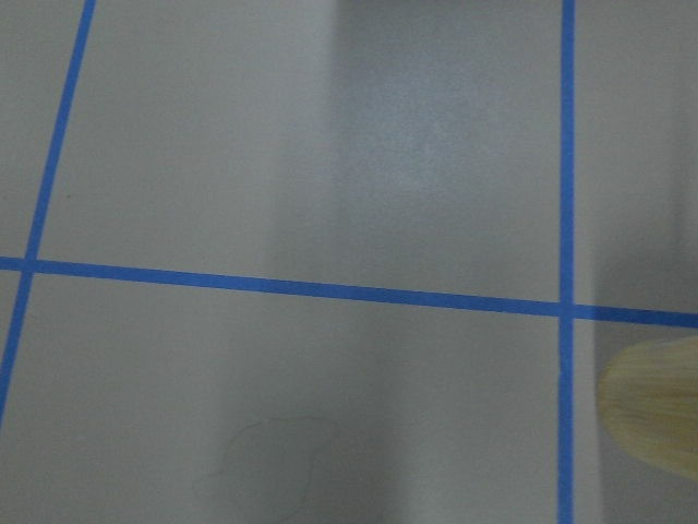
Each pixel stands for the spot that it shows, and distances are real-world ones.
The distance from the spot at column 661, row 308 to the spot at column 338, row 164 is 25.2 centimetres.
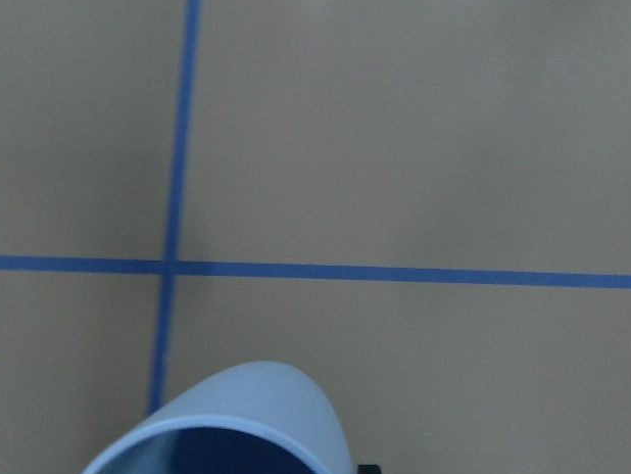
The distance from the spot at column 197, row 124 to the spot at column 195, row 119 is 0.4 centimetres.
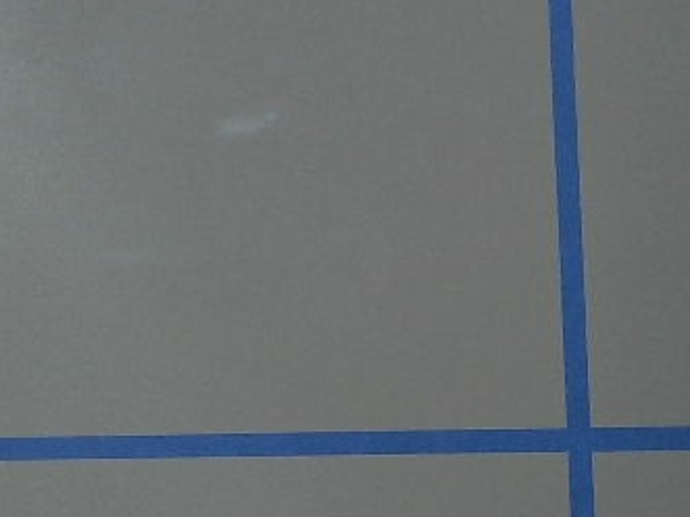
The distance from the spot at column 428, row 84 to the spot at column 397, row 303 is 9.8 centimetres.
